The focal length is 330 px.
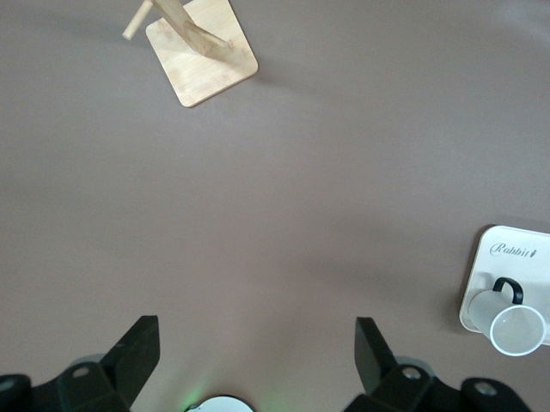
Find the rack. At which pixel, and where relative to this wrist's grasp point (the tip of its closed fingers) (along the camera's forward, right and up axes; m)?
[199, 47], offset (0.399, -0.122, 0.338)

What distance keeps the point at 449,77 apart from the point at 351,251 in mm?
371

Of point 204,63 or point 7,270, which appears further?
point 7,270

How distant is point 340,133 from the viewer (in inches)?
24.74

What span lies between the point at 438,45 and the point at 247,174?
0.42m

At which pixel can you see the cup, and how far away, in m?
[516, 326], 0.629 m

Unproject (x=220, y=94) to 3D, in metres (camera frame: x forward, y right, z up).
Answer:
(0.626, -0.108, 0.217)

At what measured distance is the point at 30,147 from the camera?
25.73 inches

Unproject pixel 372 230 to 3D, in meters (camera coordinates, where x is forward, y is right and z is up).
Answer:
(0.653, 0.186, -0.041)

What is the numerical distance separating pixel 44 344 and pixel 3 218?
28.3 centimetres

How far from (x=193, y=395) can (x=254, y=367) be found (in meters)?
0.15

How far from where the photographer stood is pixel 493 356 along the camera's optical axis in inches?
27.00

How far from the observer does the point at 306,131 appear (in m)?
0.63

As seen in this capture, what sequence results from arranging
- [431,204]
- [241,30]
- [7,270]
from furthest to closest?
[7,270] > [431,204] > [241,30]

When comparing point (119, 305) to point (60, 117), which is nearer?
point (60, 117)

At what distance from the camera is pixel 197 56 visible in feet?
2.00

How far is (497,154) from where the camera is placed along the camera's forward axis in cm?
62.3

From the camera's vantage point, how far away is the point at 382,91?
24.19 inches

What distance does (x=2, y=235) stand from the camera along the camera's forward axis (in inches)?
26.86
